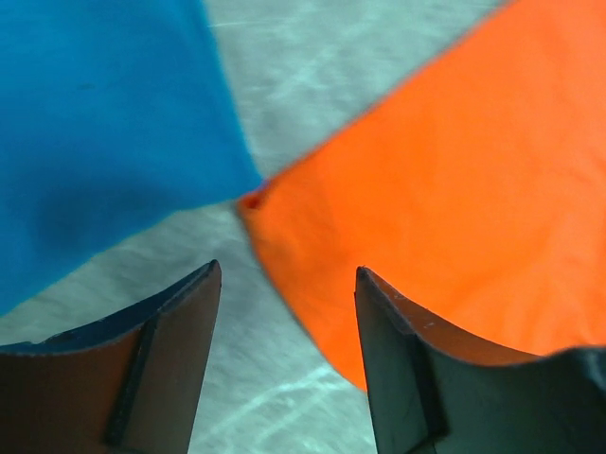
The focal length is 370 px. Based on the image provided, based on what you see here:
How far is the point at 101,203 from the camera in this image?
0.143 meters

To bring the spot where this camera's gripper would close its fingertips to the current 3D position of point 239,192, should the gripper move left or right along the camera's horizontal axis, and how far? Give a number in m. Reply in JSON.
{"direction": "left", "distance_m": 0.025}

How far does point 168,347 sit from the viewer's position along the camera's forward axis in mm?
93

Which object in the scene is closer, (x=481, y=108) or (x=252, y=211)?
(x=252, y=211)

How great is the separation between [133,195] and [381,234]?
0.500 feet

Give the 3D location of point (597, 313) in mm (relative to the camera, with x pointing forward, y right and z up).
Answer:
(491, 397, -113)

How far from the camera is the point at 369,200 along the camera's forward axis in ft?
0.750

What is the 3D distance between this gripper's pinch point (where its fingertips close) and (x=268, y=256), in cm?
5.0

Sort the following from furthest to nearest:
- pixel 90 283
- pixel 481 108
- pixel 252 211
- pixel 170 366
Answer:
pixel 481 108, pixel 252 211, pixel 90 283, pixel 170 366

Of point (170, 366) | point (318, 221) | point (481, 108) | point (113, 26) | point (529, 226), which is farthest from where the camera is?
point (529, 226)

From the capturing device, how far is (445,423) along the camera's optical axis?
2.39 inches

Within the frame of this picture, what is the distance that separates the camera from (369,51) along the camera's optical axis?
201 millimetres

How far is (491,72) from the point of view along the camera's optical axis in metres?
0.262

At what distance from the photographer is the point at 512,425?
45mm

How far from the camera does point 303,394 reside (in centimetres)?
24.8

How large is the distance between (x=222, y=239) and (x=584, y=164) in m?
0.398

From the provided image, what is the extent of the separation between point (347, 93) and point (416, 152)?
2.67 inches

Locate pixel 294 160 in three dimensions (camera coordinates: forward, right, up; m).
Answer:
(0.195, -0.004, 0.036)

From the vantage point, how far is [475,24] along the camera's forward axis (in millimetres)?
241

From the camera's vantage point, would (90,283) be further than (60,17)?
Yes

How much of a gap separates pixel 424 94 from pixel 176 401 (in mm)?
216

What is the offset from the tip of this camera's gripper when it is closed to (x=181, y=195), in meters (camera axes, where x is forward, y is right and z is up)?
(0.014, -0.047, 0.033)

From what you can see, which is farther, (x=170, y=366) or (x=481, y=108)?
(x=481, y=108)

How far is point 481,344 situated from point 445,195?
0.692 feet

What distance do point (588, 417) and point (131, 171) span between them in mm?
147

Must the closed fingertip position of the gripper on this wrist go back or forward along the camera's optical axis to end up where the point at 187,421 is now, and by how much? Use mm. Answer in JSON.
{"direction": "back", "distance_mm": 38}

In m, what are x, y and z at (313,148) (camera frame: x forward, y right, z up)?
(0.199, 0.007, 0.043)
